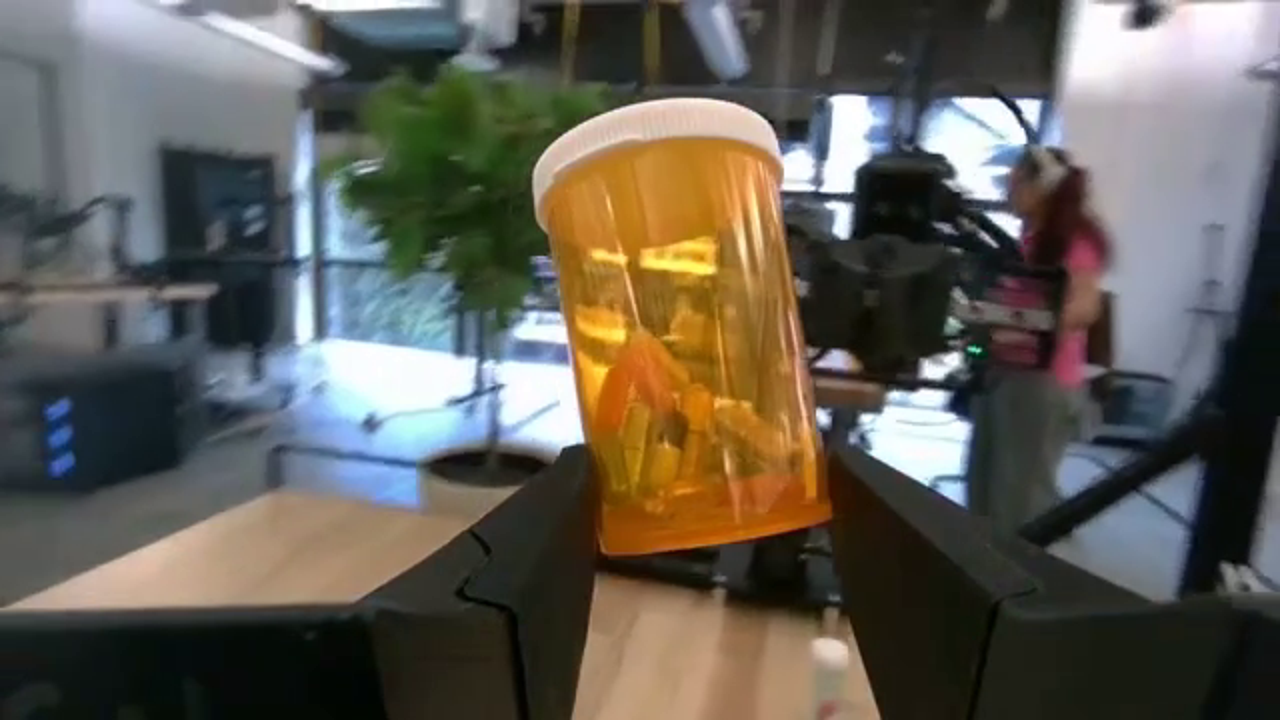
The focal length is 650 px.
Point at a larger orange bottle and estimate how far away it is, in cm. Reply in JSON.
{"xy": [661, 177], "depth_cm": 9.8}
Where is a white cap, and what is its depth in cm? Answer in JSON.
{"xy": [673, 119], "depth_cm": 9.8}
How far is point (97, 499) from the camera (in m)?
2.458
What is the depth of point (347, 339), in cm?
456.0
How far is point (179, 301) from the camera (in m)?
3.153
